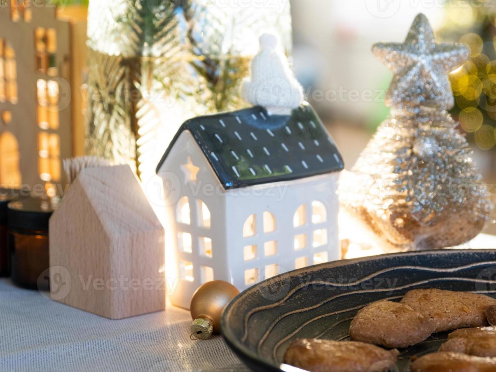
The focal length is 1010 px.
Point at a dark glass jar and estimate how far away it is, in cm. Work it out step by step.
Position in the image: (30, 240)
Endpoints: (29, 287), (30, 197)
Span in the image = √((30 - 29)² + (287 - 197)²) = 90 px
Actual span ≈ 5.5 cm
Depth = focal length × actual span / span in the image = 1010 × 5.5 / 90 = 61.7 cm
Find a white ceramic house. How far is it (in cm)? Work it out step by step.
Position in the image: (251, 196)
Endpoints: (171, 301), (318, 118)
Span in the image = √((318 - 171)² + (301 - 118)²) = 235 px
Actual span ≈ 13.8 cm
Depth = focal length × actual span / span in the image = 1010 × 13.8 / 235 = 59.3 cm
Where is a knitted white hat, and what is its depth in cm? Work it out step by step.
Position in the image: (272, 79)
Endpoints: (263, 34), (279, 114)
Span in the image = √((279 - 263)² + (114 - 34)²) = 82 px
Actual span ≈ 4.9 cm
Depth = focal length × actual span / span in the image = 1010 × 4.9 / 82 = 60.4 cm
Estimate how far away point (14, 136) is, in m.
0.753
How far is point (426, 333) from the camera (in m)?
0.511
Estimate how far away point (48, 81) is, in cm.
74.7
